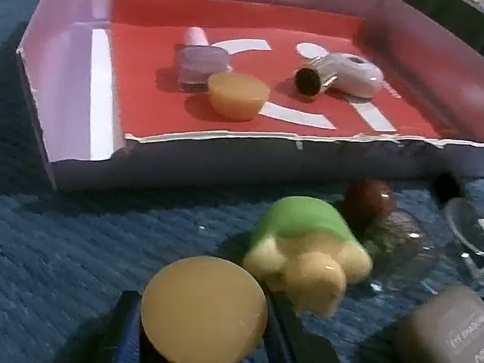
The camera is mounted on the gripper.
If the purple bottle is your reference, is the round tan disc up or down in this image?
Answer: down
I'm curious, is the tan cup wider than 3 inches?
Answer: No
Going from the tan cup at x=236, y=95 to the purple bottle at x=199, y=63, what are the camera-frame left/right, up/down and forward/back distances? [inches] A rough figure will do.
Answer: 1 to the left, then 1 up, then 1 forward
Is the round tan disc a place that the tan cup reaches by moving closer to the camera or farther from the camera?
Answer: closer
